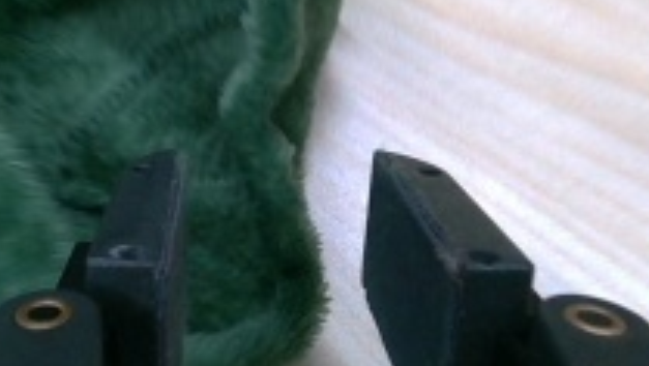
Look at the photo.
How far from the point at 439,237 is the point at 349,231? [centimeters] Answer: About 8.0 centimeters
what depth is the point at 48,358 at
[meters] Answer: About 0.059 meters
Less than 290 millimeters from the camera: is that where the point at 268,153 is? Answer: Yes
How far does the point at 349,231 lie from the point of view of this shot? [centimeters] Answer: About 16.1 centimeters
